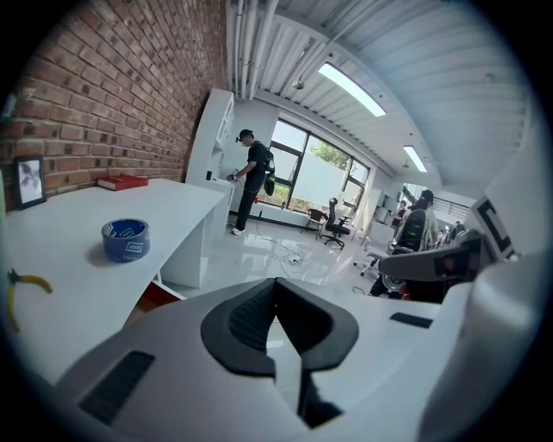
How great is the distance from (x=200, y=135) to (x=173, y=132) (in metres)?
0.416

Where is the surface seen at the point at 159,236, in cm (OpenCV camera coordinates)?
(-26.9, 4.6, 24.6)

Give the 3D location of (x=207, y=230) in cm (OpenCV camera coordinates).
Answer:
(-56.7, 11.4, 104.1)

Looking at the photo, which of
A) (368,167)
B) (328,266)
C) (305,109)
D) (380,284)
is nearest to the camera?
(380,284)

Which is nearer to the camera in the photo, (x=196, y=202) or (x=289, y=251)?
(x=196, y=202)

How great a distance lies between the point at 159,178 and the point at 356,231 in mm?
4714

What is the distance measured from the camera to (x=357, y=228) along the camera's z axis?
384.4 cm

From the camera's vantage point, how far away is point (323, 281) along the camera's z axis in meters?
1.447

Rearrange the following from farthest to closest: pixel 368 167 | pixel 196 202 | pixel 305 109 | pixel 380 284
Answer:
pixel 368 167
pixel 305 109
pixel 380 284
pixel 196 202

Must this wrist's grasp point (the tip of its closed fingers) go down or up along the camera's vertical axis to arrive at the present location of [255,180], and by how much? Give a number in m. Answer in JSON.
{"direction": "up", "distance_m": 0.580}

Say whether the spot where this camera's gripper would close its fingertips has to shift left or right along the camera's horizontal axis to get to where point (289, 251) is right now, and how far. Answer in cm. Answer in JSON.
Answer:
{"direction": "right", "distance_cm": 23.2}

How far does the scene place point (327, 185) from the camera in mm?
3514

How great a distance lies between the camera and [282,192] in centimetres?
329.1

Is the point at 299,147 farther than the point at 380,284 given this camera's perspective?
Yes

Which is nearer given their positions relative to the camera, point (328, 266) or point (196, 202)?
point (196, 202)

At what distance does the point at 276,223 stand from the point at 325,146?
8.159ft

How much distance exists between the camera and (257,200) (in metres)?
3.022

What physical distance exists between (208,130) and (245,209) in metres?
1.175

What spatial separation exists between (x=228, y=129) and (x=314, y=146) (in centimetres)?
228.6

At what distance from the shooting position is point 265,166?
1.862m

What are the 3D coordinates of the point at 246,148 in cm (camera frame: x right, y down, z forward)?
(-56.7, -139.5, 247.3)

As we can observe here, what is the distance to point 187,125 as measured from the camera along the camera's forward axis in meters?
1.030

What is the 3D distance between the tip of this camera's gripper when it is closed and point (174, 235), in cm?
30.4

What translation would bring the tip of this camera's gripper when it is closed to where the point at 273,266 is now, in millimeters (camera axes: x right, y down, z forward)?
(-19, 540, 1389)

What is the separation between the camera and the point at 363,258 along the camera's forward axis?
8.284ft

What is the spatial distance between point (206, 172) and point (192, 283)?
118.3 cm

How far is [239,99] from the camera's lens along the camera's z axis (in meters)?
2.108
